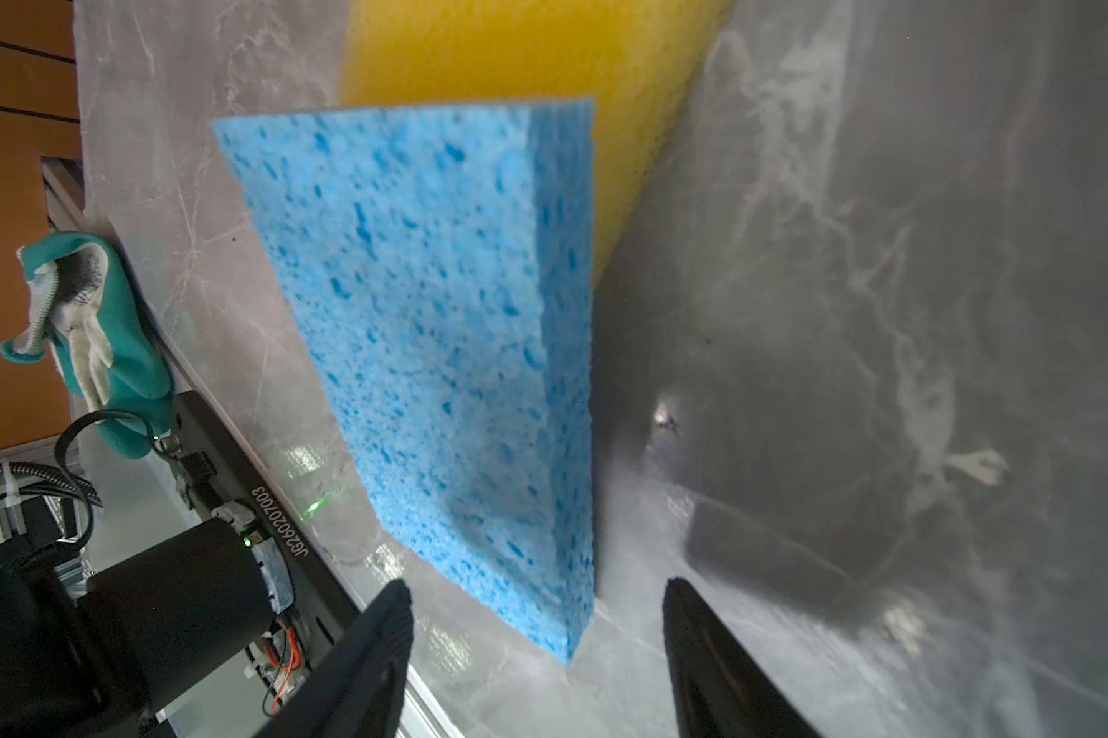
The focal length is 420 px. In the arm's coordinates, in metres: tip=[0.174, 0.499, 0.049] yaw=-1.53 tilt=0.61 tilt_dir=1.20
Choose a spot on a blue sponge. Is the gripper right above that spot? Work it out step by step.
Blue sponge: pixel (431, 336)
Going straight down, the gripper lands at: (538, 593)
Gap right in the image ≈ -0.011 m
Gap up in the image ≈ 0.058 m
Image right, in the arm's axes = (cos(yaw), sin(yaw)) = (cos(-1.53), sin(-1.53)) = (0.041, -0.999)
Image up, in the arm's axes = (-sin(yaw), cos(yaw)) = (0.999, 0.041)
Move = gap right × image right + gap up × image up = -0.011 × (0.041, -0.999) + 0.058 × (0.999, 0.041) = (0.057, 0.013) m
Target = tip + move = (0.174, 0.499) + (0.057, 0.013) = (0.231, 0.512) m
Length of the move = √(0.057² + 0.013²) = 0.058 m
Lined up (within 0.02 m)? 0.058 ≥ 0.02, so no
